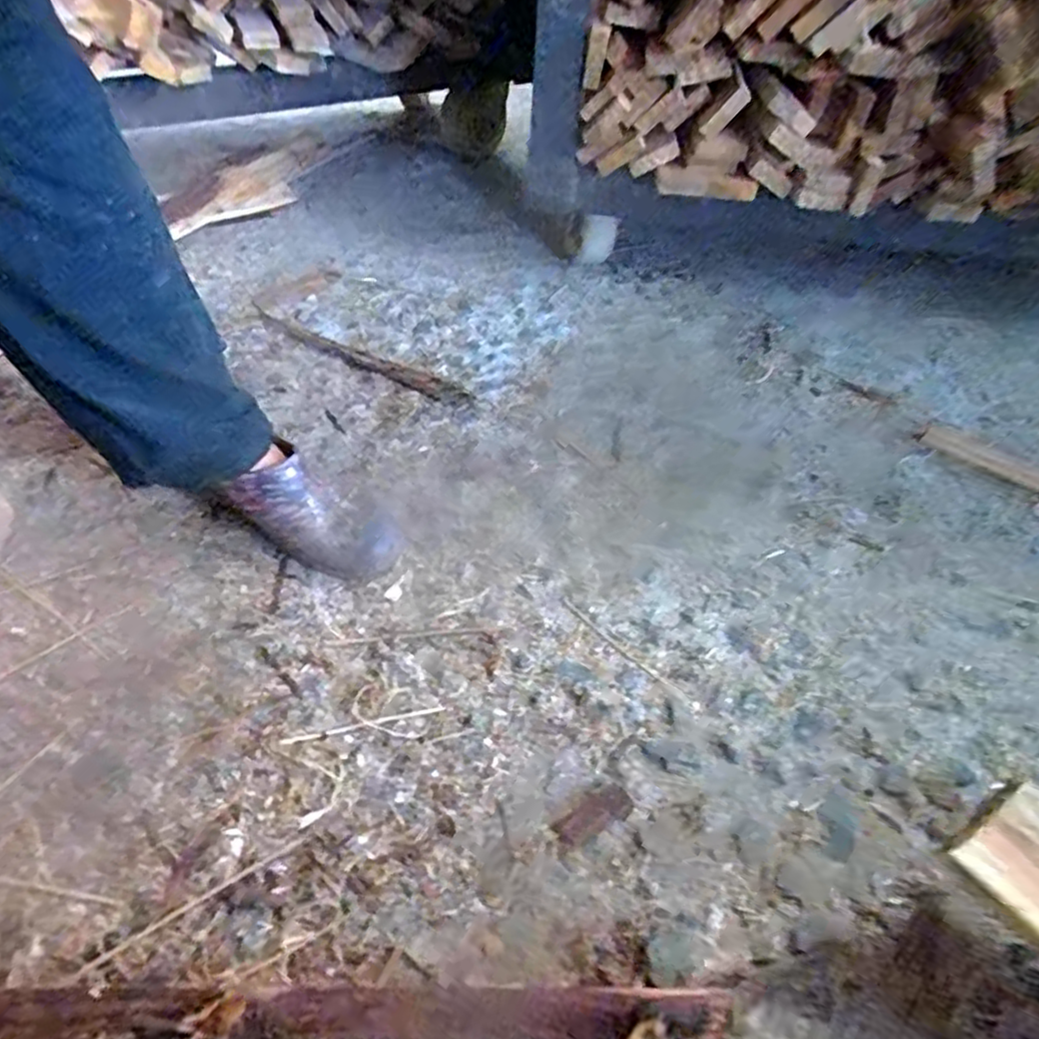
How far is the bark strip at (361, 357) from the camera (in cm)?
76.9
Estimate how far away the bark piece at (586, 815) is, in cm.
43.7
